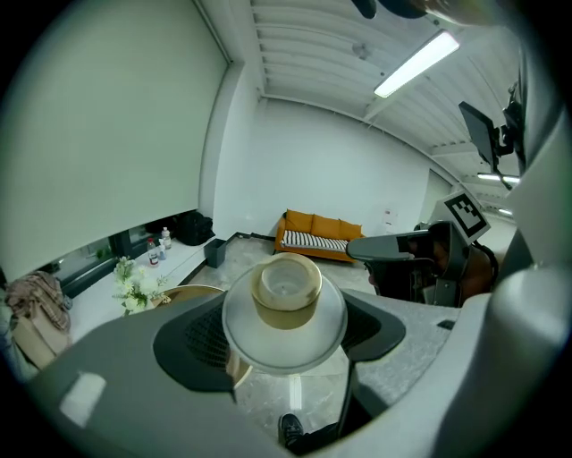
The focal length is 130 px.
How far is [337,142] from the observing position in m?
2.227

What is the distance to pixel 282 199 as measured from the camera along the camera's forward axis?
8.296 ft

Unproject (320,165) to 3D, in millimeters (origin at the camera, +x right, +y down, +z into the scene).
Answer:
(671, -1146, 2344)

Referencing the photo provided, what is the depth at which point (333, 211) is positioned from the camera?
100.85 inches

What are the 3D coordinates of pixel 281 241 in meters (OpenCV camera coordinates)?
(-0.035, 0.221, 2.048)

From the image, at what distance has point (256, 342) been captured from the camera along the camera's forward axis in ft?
0.240

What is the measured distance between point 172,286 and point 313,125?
3.103 m

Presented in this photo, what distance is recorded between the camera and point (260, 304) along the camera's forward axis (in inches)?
2.90

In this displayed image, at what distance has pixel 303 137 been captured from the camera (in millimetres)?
2213

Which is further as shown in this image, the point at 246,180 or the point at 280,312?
the point at 246,180

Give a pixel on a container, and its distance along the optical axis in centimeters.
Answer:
(286, 305), 7.1 centimeters

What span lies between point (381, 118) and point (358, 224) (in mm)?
2273

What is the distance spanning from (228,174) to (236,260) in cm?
120.3

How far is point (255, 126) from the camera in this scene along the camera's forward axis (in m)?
2.152

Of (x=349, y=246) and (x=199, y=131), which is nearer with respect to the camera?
(x=349, y=246)

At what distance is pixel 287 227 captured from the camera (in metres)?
2.401

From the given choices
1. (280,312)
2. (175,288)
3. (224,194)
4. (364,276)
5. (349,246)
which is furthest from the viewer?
(364,276)

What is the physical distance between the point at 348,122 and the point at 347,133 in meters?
0.238
